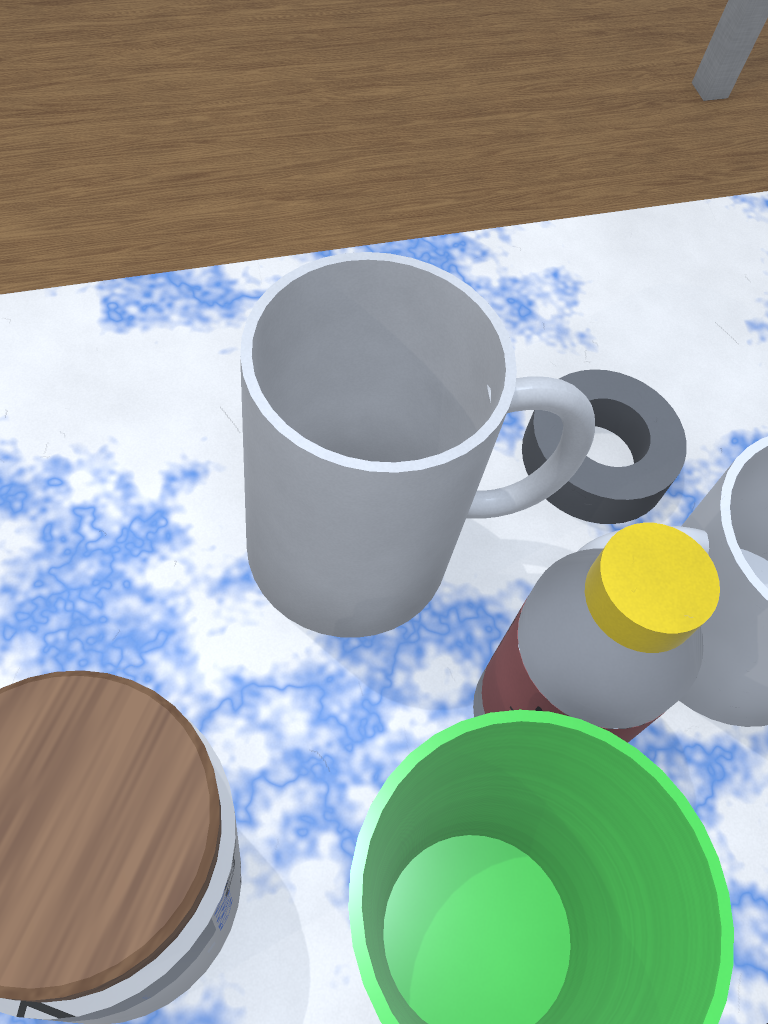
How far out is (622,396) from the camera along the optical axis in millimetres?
373

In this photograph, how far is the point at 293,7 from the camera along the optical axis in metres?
1.771

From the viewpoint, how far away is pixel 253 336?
251mm

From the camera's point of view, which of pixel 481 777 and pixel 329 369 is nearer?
pixel 481 777

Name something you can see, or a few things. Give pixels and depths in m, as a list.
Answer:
- mug [379,398]: 0.326 m
- bottle [608,633]: 0.233 m

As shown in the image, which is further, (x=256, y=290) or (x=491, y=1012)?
(x=256, y=290)

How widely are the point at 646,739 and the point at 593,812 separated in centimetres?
7.2

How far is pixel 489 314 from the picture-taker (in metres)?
0.264

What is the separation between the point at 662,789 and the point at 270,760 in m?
0.129

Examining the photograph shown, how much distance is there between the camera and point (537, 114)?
169.7cm

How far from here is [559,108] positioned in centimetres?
171.2

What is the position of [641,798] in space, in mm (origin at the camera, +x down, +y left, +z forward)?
(74, -66, 242)

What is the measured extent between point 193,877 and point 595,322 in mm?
304

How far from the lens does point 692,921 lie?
0.229 m

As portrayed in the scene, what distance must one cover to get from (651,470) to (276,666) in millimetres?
159

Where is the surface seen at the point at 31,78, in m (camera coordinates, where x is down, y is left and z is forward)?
(-0.736, 0.599, 1.593)

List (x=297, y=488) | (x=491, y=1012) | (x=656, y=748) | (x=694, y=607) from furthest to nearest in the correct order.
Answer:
(x=656, y=748) > (x=491, y=1012) > (x=297, y=488) > (x=694, y=607)

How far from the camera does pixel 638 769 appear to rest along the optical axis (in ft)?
0.776
